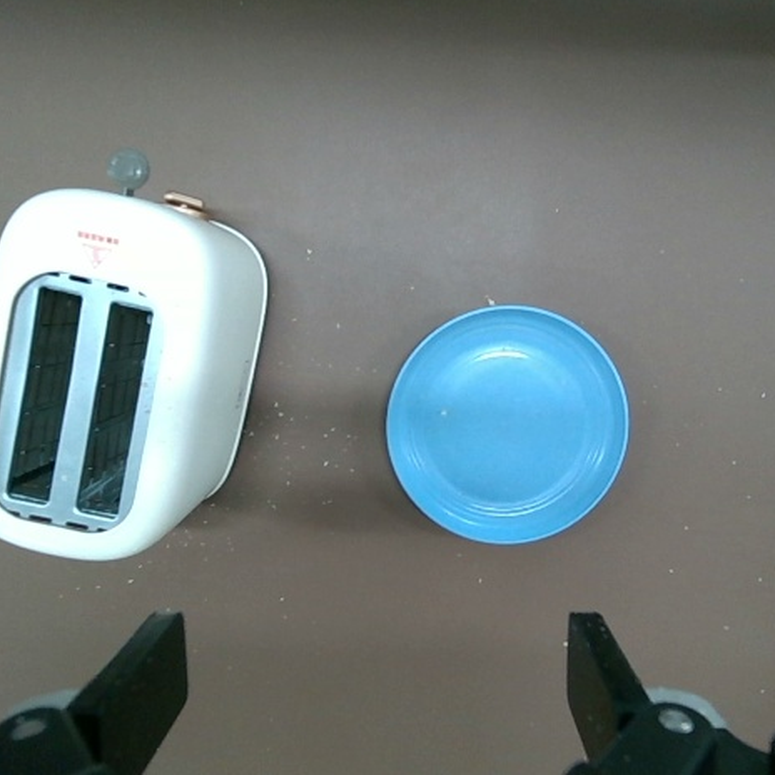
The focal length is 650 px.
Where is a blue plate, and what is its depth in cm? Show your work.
Pixel: (508, 411)
Opposite edges: (388, 425), (627, 425)
Apparent size = 627 − 388 = 239 px
Actual size ≈ 19.7 cm
Depth = focal length × actual size / apparent size = 650 × 19.7 / 239 = 53.6 cm
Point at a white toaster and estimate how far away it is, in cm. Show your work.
Pixel: (107, 373)
Opposite edges: (61, 556), (131, 197)
Apparent size = √((131 − 61)² + (556 − 197)²) = 366 px
Actual size ≈ 21.8 cm
Depth = focal length × actual size / apparent size = 650 × 21.8 / 366 = 38.7 cm
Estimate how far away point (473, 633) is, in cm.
57.5
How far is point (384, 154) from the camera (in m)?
0.52
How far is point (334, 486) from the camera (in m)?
0.55
